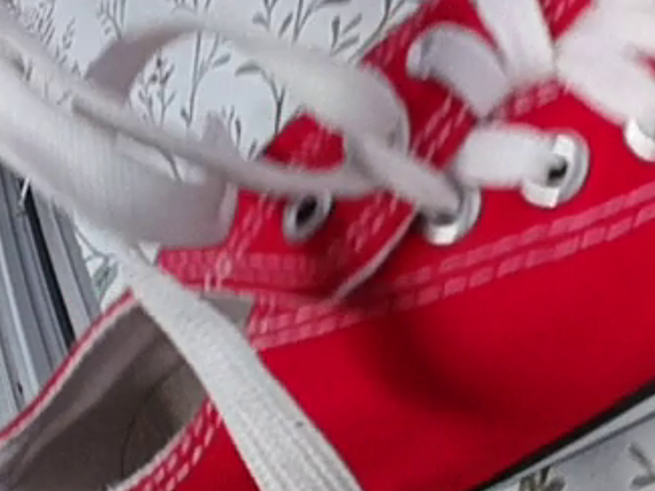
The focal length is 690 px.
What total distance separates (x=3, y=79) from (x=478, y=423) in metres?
0.078

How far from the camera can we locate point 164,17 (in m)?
0.243

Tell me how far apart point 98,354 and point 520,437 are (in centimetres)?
7.8

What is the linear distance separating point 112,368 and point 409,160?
7.8cm

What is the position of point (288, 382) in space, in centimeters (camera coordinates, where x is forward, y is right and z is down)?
(9.9, -0.6, 2.0)

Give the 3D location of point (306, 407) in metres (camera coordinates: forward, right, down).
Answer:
(0.099, -0.003, 0.023)

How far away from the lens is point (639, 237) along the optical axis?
82 millimetres

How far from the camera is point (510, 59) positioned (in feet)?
0.307

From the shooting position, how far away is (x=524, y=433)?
0.097m

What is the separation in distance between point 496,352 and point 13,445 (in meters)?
0.096

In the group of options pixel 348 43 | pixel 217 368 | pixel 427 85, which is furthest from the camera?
pixel 348 43

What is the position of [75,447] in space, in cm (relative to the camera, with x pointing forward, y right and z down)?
(13.9, -5.5, 4.4)

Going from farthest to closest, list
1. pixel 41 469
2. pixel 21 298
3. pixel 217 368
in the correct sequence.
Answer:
pixel 21 298, pixel 41 469, pixel 217 368

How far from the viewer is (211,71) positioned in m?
0.216

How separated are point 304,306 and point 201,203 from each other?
2.1 centimetres

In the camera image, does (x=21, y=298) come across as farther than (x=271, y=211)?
Yes

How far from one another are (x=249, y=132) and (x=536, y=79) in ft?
0.387

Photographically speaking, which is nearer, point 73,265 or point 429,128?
point 429,128

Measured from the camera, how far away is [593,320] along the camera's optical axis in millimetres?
87

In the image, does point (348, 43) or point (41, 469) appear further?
point (348, 43)

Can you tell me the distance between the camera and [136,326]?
12.7 centimetres

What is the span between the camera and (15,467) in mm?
126

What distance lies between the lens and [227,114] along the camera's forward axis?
0.206 meters
